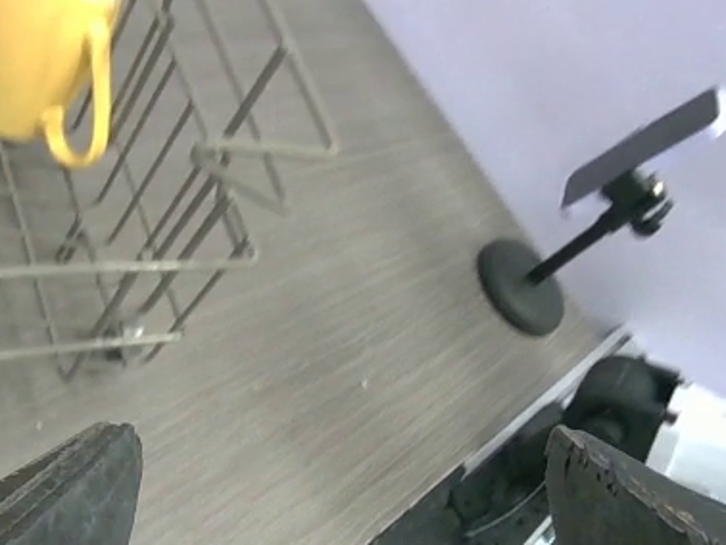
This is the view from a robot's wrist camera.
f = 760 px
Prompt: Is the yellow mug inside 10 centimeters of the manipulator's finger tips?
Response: No.

